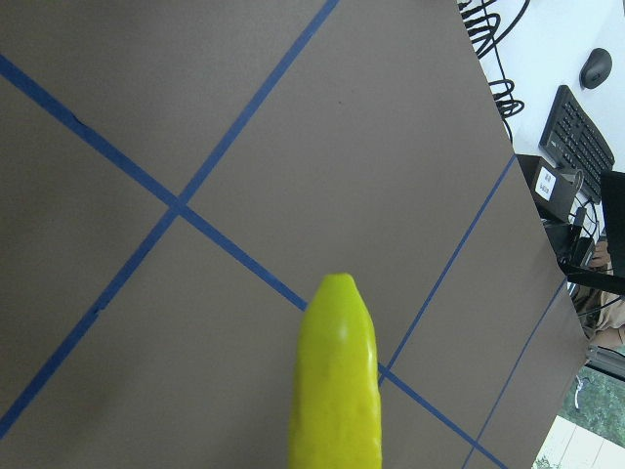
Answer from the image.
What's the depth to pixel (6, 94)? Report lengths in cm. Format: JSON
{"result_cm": 28.4}
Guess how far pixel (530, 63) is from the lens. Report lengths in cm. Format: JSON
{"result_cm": 87.8}
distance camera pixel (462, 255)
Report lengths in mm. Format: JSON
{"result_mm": 682}
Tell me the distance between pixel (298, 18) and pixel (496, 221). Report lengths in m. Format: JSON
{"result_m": 0.476}
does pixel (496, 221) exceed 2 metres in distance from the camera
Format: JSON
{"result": false}
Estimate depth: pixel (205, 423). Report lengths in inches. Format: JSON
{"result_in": 17.5}
